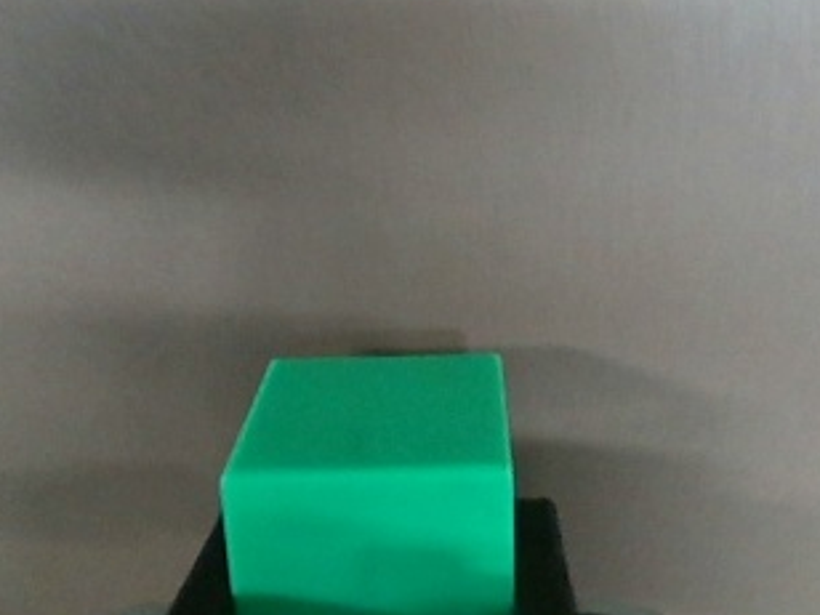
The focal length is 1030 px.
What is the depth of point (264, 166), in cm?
15.9
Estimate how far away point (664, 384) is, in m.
0.164
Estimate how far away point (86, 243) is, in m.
0.163
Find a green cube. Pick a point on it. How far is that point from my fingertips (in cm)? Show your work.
Where the fingertips would meet: pixel (388, 555), depth ≈ 16.4 cm
Green cube: pixel (371, 475), depth ≈ 12.3 cm
Forward = object depth - fingertip depth = 12.3 - 16.4 = -4.1 cm
Right of the fingertips ≈ 0.1 cm
Down from the fingertips ≈ -2.4 cm
Straight-line distance = sqrt(forward^2 + right^2 + down^2) = sqrt((-4.1)^2 + 0.1^2 + (-2.4)^2) = 4.8 cm
